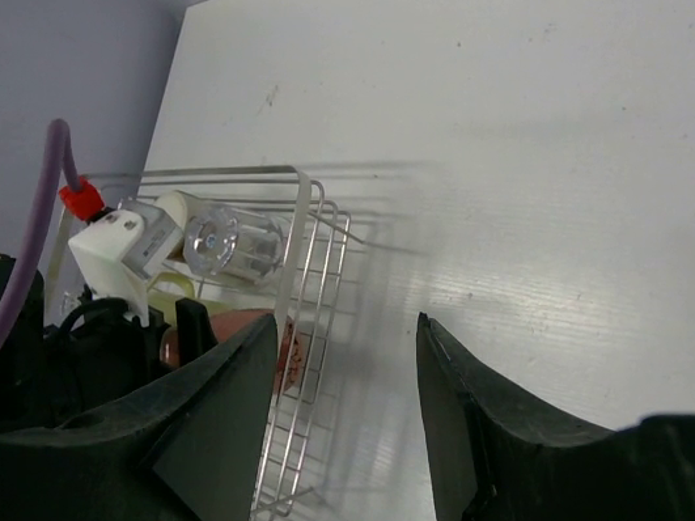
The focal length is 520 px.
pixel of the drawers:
no drawers in this image
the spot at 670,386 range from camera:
31.9 cm
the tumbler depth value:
43.3 cm
